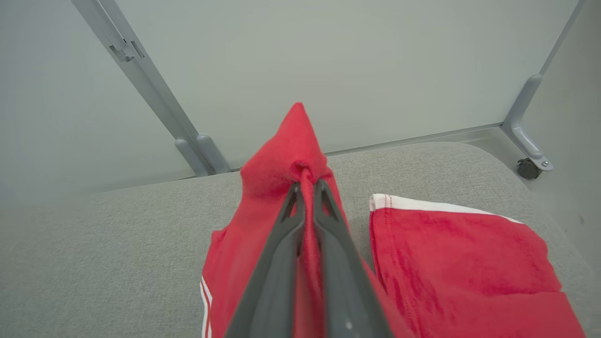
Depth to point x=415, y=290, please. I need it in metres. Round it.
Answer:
Estimated at 0.17 m.
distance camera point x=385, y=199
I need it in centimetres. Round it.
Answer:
Somewhere near 22 cm.
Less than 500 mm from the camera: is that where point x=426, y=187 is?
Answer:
Yes.
